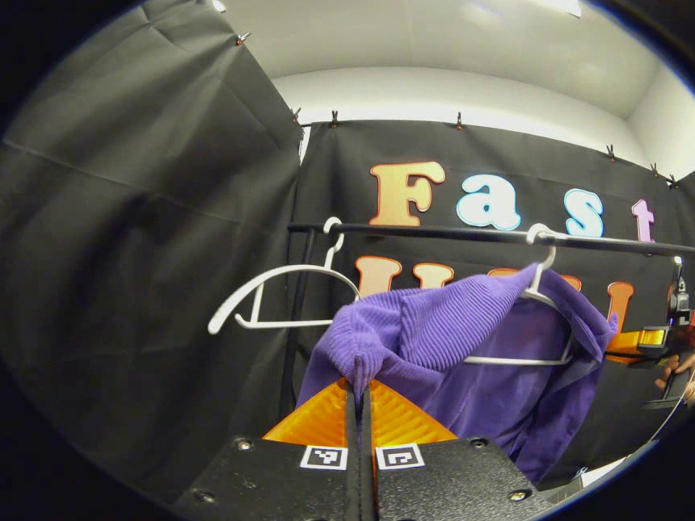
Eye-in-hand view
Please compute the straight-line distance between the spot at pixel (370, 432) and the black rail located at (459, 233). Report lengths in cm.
28.0 centimeters

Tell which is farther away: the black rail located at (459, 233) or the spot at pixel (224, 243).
The spot at pixel (224, 243)

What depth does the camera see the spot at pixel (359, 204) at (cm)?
86.6 centimeters

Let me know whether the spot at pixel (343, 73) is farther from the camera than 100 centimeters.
Yes

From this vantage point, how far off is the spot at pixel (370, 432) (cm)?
8.0 centimeters

